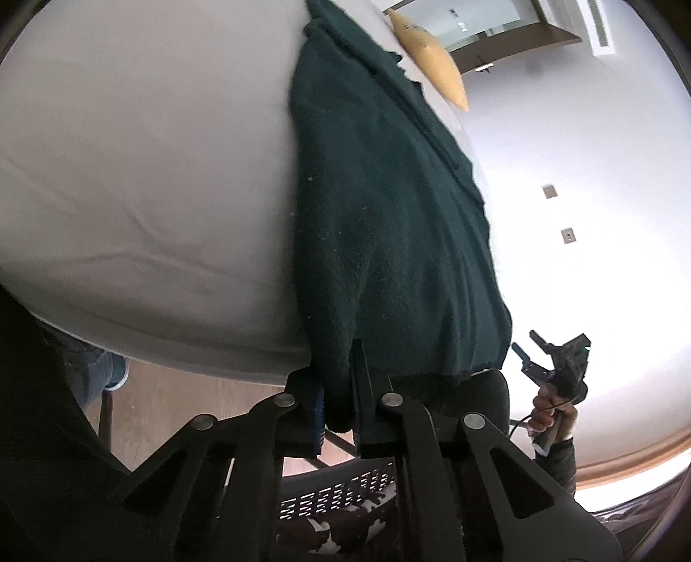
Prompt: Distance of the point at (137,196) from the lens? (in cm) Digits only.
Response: 7.7

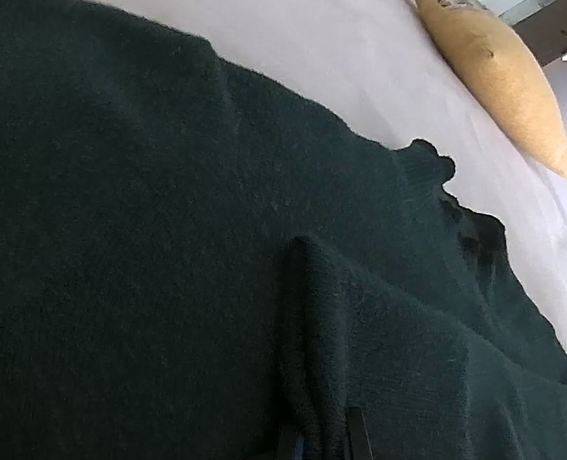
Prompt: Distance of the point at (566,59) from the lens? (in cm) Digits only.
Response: 180.6

